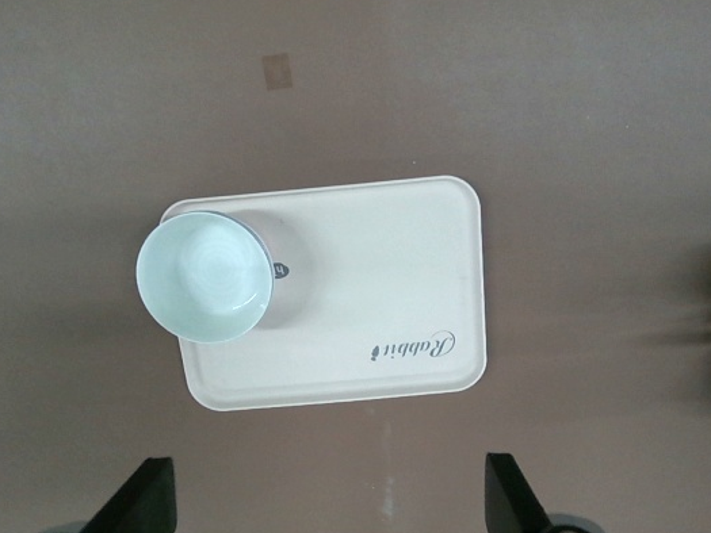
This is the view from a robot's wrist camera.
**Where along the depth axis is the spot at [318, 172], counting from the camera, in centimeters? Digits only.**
49.6

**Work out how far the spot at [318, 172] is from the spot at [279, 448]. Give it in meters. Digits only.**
0.298

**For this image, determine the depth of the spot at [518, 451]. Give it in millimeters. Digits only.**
562

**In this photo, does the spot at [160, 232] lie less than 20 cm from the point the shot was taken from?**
no

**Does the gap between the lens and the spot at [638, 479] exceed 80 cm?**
no

